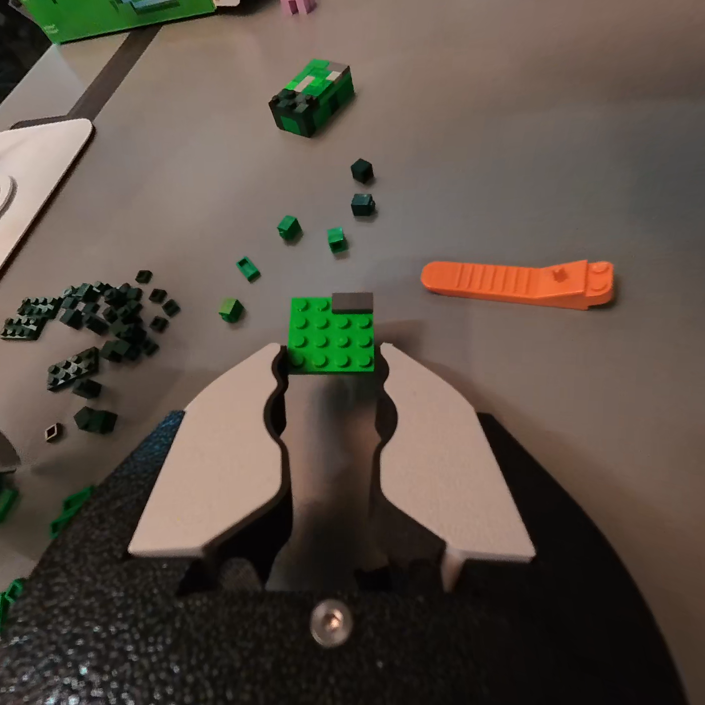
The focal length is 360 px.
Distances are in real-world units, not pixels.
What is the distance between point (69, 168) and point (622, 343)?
0.419m

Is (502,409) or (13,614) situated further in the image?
(502,409)

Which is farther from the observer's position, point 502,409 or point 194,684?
point 502,409

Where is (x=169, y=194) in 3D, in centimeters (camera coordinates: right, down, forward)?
(-13.3, -11.3, 25.6)

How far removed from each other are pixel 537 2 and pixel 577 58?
68 mm

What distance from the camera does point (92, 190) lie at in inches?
11.15

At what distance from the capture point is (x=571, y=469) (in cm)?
12.9

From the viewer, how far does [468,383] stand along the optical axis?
150mm

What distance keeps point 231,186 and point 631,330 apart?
23.6 cm

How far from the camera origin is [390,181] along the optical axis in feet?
0.699

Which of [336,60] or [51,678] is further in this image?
[336,60]

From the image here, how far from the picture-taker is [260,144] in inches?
10.13

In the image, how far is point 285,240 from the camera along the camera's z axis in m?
0.210

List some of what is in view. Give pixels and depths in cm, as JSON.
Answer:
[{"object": "bright green square plate", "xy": [330, 330], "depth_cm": 13.7}, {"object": "dark grey tile", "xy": [352, 302], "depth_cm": 13.9}, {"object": "orange brick separator", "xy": [515, 282], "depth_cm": 16.0}, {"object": "built green block", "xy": [312, 99], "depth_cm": 23.6}]

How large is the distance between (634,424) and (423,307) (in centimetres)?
8.9

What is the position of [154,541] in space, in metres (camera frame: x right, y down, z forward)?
(-0.035, 0.033, 0.059)

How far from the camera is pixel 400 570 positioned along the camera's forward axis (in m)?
0.124

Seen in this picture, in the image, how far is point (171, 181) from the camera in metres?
0.263
